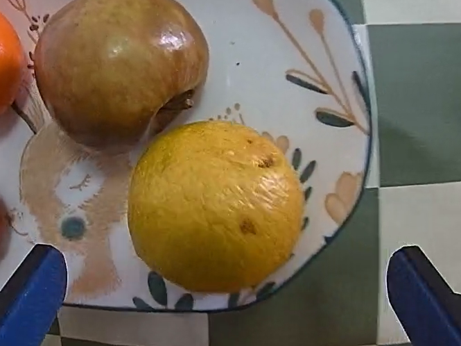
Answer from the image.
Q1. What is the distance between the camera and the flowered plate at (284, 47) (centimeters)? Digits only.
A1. 18.1

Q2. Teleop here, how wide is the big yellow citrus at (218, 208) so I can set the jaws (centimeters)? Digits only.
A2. 5.9

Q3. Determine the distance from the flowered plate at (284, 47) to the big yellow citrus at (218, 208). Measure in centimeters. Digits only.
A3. 8.5

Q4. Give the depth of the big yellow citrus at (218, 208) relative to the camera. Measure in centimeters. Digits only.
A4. 12.6

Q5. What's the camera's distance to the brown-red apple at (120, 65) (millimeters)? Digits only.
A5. 135

